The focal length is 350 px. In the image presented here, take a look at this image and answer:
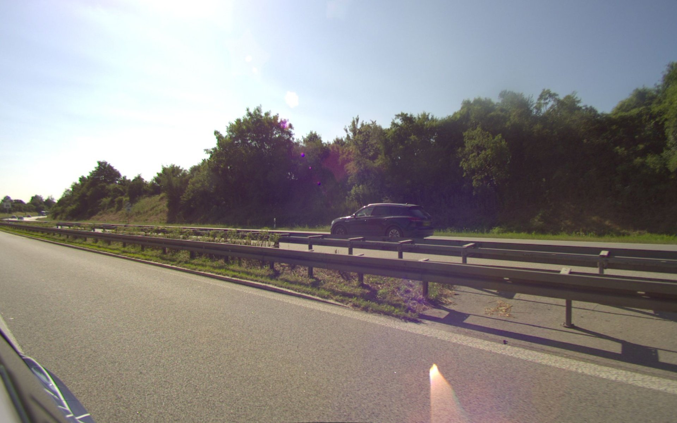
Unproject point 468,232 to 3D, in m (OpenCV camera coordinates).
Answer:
(4.69, 0.74, 12.20)

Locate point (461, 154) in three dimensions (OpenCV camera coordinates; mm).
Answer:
(9725, -4128, 26803)

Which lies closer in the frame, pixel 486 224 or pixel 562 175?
pixel 486 224

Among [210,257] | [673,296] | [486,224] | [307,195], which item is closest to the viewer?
[673,296]

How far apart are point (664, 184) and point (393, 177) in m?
16.0

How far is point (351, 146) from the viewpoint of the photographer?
35867 mm

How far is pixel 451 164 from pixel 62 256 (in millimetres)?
24481

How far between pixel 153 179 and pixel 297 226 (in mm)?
58770

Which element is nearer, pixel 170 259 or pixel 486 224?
pixel 170 259

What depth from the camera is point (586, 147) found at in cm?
2214

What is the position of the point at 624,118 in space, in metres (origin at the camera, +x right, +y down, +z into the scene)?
(18.28, -5.57, 22.04)

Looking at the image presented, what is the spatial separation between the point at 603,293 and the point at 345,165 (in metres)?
35.4

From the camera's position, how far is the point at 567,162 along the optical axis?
2316 centimetres

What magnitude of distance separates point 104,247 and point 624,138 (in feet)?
93.1

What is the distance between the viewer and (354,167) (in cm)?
3134

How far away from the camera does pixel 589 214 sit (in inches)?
787

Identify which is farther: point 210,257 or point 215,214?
point 215,214

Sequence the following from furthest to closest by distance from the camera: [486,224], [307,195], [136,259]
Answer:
1. [307,195]
2. [486,224]
3. [136,259]

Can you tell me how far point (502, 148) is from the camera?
77.0 ft

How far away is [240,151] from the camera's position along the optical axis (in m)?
44.0

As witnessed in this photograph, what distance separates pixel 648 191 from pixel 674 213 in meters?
1.95

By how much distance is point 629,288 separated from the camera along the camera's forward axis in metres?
3.69

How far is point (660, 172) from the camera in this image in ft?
61.8
